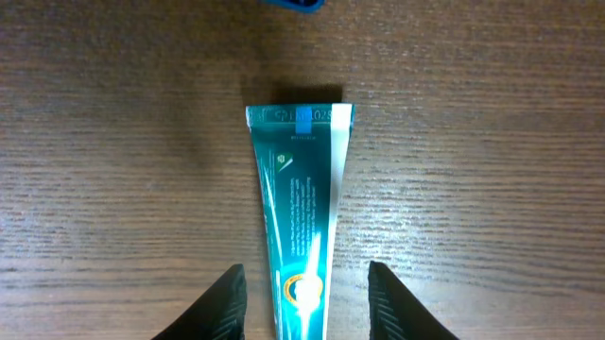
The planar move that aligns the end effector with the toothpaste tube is 0.0 centimeters to the right and 4.1 centimeters up.
